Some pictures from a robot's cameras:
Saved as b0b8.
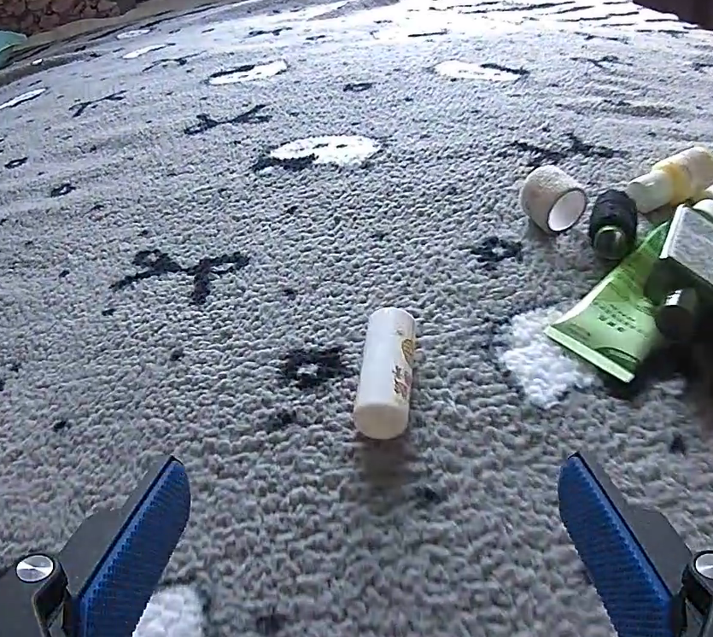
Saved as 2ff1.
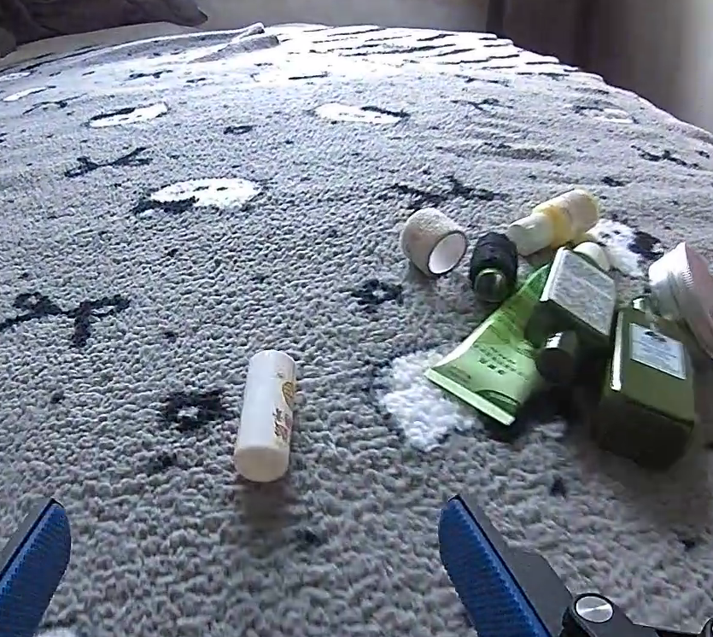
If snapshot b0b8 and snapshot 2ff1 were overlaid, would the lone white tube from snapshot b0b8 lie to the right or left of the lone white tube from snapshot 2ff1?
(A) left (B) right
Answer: (B) right
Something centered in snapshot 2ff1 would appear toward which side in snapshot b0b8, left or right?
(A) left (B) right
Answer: (B) right
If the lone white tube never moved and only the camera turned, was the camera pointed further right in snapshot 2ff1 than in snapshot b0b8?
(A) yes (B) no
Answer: (A) yes
